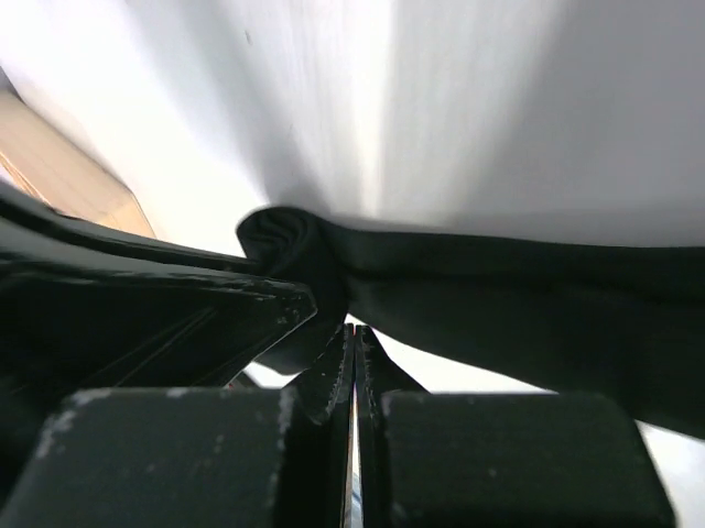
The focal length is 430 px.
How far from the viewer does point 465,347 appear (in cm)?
13.3

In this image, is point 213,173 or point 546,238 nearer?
point 546,238

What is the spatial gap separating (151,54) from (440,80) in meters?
0.154

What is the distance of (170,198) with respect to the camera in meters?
0.296

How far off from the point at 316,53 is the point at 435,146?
0.140 ft

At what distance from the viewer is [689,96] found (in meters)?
0.064

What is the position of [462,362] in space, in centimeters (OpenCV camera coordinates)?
(3.4, 3.1, 14.1)

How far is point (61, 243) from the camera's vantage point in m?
0.122

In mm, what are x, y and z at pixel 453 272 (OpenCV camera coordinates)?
(28, 1, 125)

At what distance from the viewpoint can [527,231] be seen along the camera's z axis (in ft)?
0.329

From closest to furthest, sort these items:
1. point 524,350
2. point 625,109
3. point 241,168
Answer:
point 625,109 < point 524,350 < point 241,168

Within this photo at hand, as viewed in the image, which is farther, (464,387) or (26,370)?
(464,387)

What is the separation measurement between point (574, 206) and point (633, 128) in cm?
1.9

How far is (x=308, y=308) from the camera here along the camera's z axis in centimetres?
15.5

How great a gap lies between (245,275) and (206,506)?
118 millimetres

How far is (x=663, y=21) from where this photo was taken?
62mm

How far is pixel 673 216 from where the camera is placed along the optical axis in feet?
0.248
